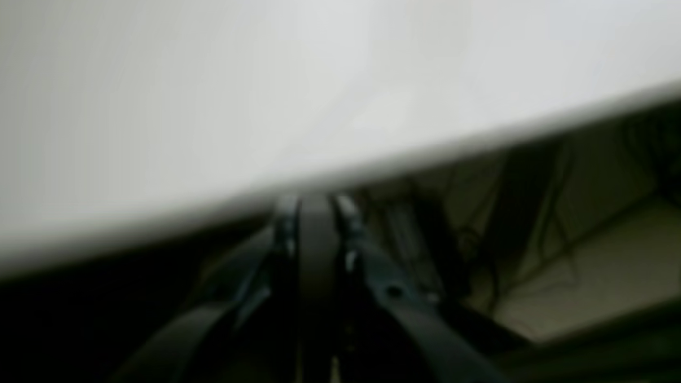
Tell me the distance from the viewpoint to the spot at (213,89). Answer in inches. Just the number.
6.1

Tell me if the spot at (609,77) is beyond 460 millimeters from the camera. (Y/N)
N

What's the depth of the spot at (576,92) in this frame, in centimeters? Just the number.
18.7

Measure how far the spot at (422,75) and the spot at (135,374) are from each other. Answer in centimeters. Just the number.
14.9

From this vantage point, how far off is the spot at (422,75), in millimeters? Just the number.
176

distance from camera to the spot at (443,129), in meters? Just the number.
0.166

